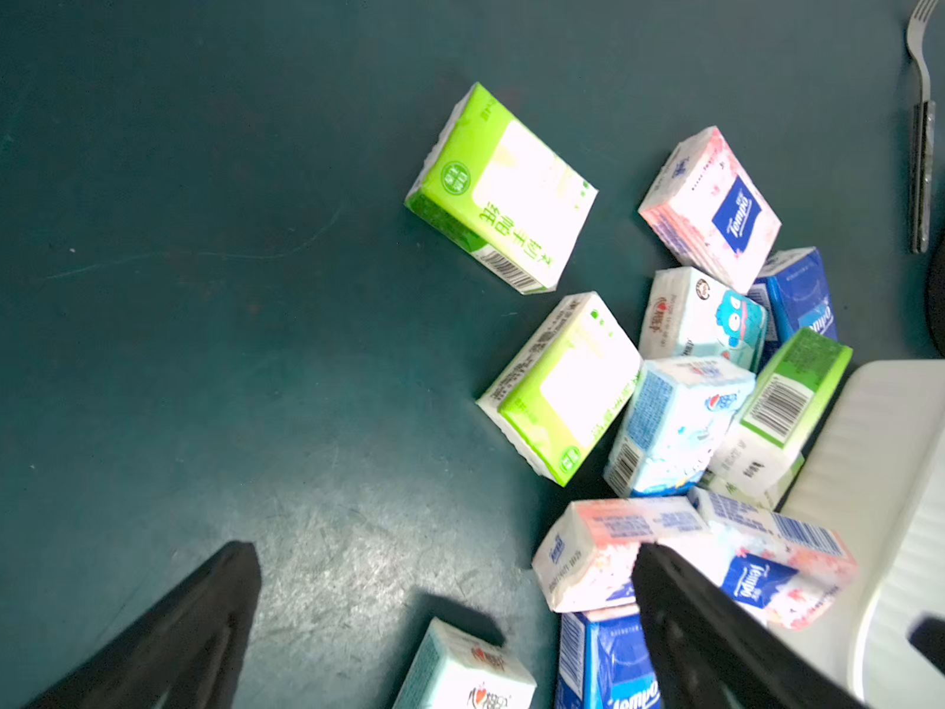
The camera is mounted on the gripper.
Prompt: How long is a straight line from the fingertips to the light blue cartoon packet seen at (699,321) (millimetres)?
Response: ~184 mm.

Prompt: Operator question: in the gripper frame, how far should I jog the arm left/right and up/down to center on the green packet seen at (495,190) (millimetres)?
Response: Right 19 mm and up 67 mm.

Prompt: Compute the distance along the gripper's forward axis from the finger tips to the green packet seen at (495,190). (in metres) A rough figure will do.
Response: ~0.11 m.

